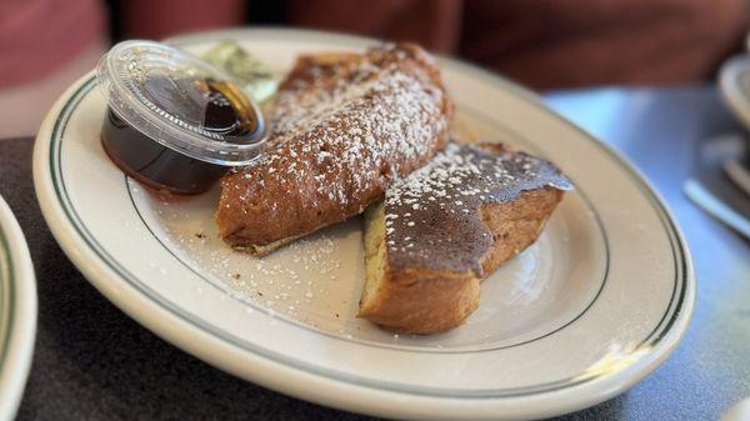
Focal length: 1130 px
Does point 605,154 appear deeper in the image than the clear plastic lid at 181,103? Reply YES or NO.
YES

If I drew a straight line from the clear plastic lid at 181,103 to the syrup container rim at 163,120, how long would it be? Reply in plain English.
1.6cm

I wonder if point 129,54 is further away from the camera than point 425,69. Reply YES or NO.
NO

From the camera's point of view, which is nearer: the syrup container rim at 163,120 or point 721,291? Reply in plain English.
The syrup container rim at 163,120 is closer to the camera.

